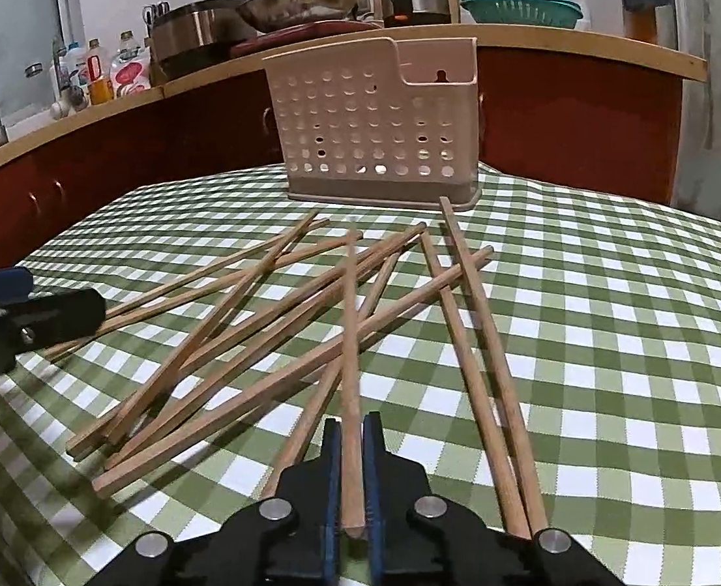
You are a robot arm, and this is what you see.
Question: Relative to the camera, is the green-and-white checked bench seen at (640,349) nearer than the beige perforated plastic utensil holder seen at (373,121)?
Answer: yes

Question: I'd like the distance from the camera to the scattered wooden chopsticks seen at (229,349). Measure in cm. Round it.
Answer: Roughly 20 cm from the viewpoint.

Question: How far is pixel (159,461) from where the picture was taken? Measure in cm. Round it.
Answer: Around 12 cm.

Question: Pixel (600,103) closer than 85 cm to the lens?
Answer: yes

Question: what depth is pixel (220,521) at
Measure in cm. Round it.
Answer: Its depth is about 12 cm.

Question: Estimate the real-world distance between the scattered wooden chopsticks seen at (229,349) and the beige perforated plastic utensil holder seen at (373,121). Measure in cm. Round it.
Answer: I get 22 cm.

